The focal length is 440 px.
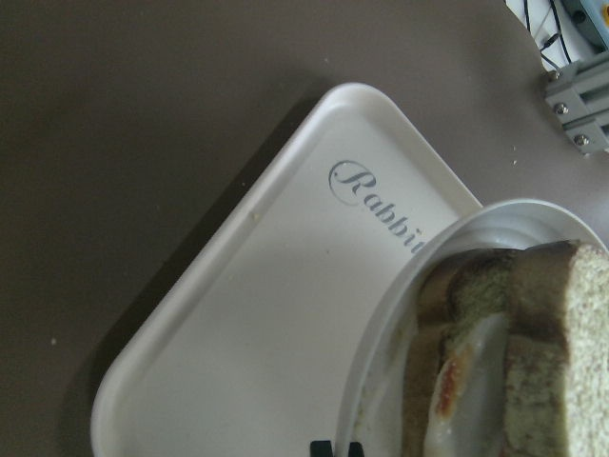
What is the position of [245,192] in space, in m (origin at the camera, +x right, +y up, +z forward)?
(-0.029, 0.018, 0.211)

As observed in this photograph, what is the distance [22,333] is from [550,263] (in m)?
0.187

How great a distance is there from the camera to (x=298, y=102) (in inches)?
9.15

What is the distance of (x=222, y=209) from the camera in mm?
204

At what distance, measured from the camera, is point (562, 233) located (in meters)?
0.224

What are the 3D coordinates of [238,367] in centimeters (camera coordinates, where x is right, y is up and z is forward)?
(-3.0, -6.1, 19.7)

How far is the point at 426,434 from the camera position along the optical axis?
0.146m

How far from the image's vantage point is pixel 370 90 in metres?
0.256

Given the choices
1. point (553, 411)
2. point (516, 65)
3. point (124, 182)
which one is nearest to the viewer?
point (553, 411)

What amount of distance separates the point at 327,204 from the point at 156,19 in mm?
118

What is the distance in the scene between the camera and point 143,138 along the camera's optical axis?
0.627ft

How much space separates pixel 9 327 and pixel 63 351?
0.79 inches

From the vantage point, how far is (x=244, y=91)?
218 millimetres

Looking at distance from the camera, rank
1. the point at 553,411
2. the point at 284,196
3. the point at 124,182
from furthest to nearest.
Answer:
the point at 284,196 → the point at 124,182 → the point at 553,411

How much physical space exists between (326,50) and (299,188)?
3.27 inches

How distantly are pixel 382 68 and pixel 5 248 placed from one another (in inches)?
8.41

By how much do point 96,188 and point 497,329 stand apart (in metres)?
0.160

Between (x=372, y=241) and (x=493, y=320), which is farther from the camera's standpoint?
(x=372, y=241)

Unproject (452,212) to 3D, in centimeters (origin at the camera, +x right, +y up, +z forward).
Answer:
(9.2, 1.1, 27.7)

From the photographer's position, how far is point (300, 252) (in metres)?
0.220

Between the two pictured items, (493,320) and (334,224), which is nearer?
(493,320)

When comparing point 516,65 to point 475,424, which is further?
point 516,65

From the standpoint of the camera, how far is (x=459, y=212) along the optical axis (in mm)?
280
